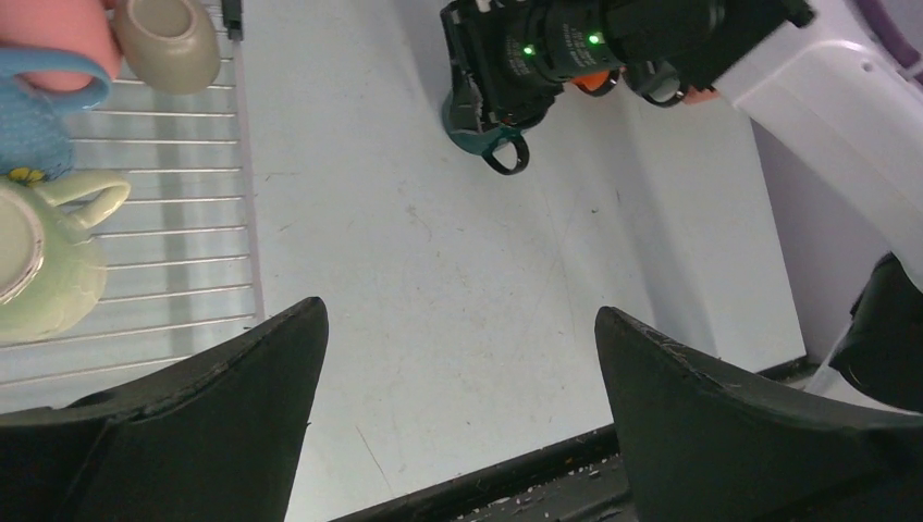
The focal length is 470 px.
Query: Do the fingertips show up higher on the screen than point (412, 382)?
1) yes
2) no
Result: 1
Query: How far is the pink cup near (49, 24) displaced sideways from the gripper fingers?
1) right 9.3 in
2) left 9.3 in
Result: 2
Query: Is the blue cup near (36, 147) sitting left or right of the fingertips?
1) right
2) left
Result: 2
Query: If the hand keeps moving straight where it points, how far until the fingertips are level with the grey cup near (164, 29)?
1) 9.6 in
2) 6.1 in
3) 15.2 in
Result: 1
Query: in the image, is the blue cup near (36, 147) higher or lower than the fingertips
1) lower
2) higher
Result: 2
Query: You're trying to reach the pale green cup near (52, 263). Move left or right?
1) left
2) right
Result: 1
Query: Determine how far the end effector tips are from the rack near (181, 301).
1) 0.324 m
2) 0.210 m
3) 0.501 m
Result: 1
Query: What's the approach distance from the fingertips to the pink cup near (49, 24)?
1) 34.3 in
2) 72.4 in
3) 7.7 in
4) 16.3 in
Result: 3
